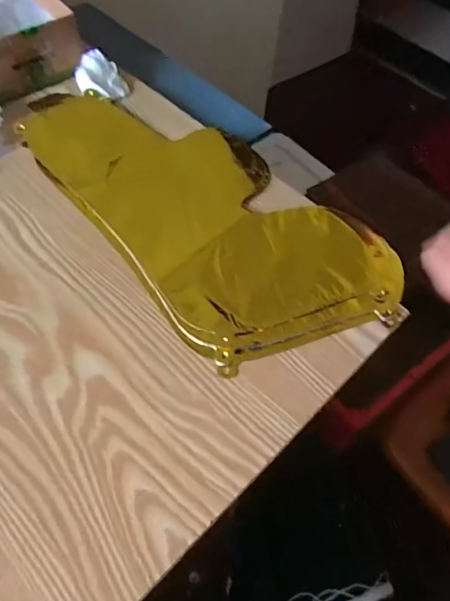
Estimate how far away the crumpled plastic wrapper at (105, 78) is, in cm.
56.6
